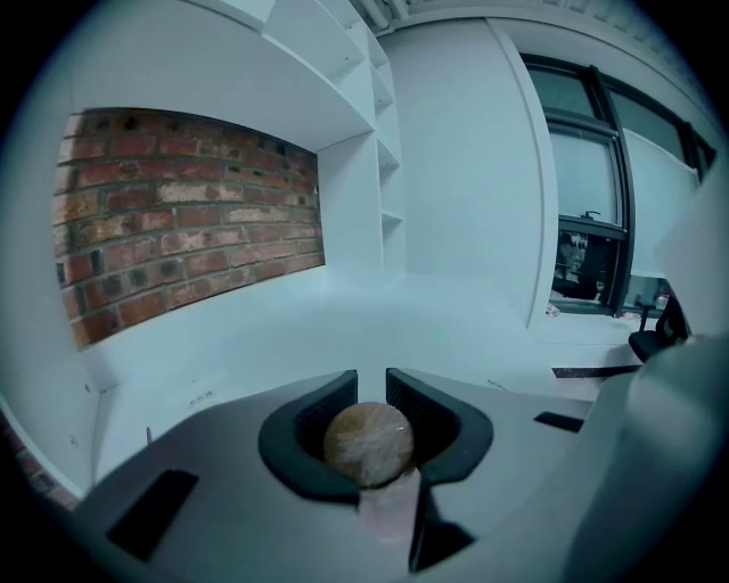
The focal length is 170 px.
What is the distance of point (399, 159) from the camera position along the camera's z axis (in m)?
0.62

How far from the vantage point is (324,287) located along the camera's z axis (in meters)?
0.60

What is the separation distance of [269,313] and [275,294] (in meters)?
0.07

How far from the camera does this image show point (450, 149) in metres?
0.56

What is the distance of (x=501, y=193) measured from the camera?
20.80 inches

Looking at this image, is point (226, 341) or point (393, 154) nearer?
point (226, 341)

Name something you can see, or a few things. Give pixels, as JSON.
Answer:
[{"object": "small bottle", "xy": [369, 442]}]

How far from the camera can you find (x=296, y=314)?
1.271ft

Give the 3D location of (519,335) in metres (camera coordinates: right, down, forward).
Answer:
(0.286, 0.085, 0.252)

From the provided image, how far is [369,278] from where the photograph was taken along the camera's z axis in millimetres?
557

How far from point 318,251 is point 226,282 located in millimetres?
384

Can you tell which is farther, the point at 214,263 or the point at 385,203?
the point at 385,203

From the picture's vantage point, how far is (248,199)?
402 mm

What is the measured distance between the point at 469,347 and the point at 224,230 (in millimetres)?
597

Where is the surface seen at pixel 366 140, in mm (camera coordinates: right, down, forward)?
(0, -454, 426)

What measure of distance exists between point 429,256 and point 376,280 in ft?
1.07

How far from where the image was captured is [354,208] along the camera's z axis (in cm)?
51.0

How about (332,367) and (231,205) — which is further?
(231,205)
